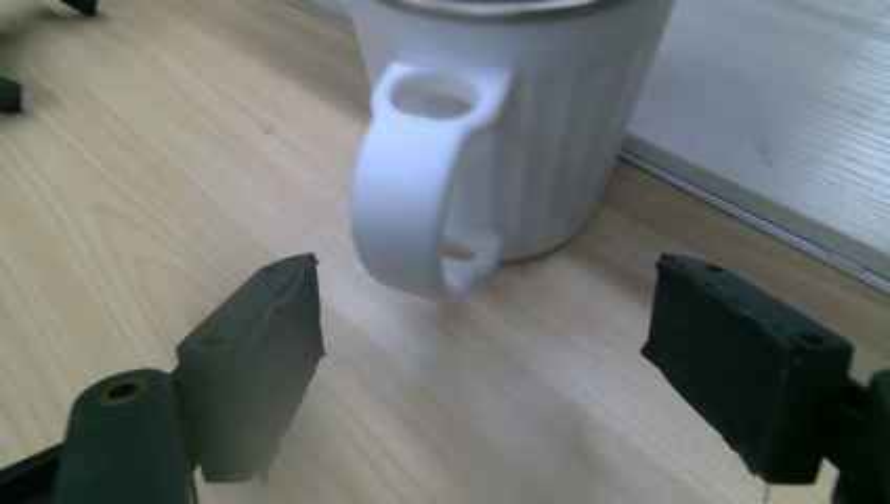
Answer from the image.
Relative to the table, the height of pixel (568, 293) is 0.0 centimeters.
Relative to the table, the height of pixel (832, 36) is 1.5 centimeters.
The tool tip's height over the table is 5.2 centimeters.
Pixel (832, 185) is 1.5 centimeters above the table.
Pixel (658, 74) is 1.6 centimeters above the table.
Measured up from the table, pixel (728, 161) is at 1.6 centimeters.
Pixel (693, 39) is 1.6 centimeters above the table.
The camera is 15.0 centimeters above the table.
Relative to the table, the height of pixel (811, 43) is 1.5 centimeters.
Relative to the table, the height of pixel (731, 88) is 1.6 centimeters.
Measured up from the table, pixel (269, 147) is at 0.0 centimeters.
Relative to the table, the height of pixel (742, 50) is 1.6 centimeters.
